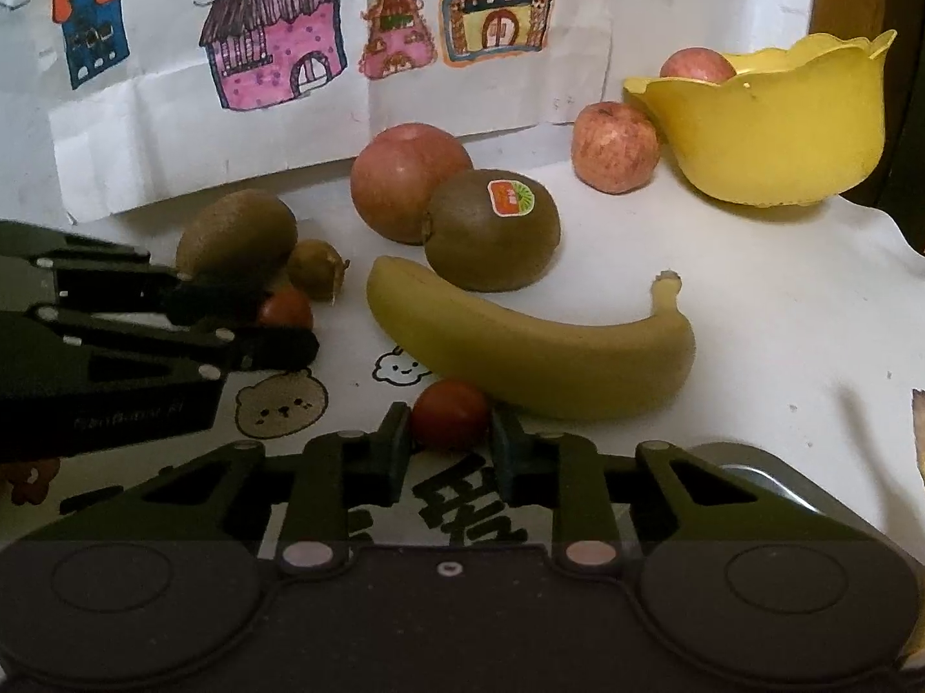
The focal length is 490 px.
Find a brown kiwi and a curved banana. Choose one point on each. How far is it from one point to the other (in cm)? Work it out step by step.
Brown kiwi: pixel (489, 222), depth ≈ 20.3 cm
Curved banana: pixel (547, 368), depth ≈ 16.4 cm
Offset across the image ≈ 5.9 cm
Depth offset = 20.3 − 16.4 = 3.9 cm
Total distance = √(offset across the image² + depth offset²) = √(5.9² + 3.9²) = 7.1 cm
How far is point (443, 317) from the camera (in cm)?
18.3
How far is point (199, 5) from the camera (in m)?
0.188
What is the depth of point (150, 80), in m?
0.198
